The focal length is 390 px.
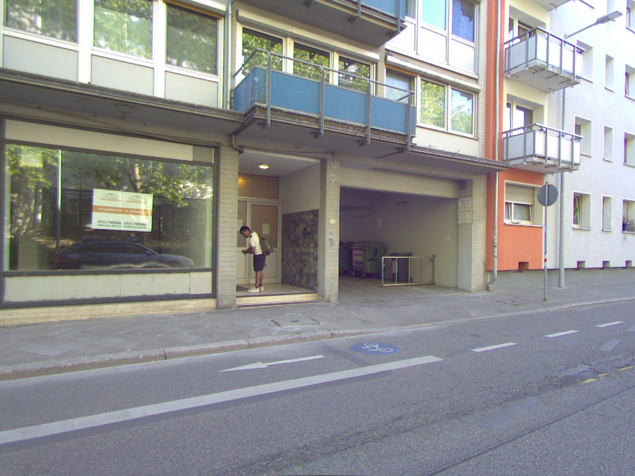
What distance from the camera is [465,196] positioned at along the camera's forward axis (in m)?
12.1

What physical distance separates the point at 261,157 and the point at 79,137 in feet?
12.5

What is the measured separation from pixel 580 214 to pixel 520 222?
4.25 m

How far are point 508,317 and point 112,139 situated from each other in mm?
8681

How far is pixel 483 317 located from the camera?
8387mm

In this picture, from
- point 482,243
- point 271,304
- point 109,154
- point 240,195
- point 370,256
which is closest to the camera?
point 109,154

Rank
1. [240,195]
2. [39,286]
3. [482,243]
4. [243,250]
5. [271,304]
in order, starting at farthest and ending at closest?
[482,243] → [240,195] → [243,250] → [271,304] → [39,286]

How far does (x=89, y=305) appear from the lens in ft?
23.3

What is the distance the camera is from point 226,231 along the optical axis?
8.28m

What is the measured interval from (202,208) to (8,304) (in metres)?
3.78

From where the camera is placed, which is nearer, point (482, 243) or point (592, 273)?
point (482, 243)

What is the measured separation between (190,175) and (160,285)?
313 cm

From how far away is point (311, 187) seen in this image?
9.94m

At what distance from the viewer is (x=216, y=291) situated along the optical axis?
817cm

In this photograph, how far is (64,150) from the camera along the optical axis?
23.6 feet

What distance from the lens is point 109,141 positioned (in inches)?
287

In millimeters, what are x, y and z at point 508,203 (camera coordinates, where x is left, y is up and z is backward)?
(-6546, 1129, -13252)

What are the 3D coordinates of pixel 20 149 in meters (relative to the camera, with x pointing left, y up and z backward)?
(5.17, 1.48, -6.90)

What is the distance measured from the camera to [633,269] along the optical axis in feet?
57.0

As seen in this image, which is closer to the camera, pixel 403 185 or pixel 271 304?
pixel 271 304

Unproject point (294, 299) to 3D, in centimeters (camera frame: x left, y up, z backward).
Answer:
(52, -137, -902)

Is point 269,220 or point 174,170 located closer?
point 174,170

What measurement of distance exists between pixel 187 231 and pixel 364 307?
4885 mm
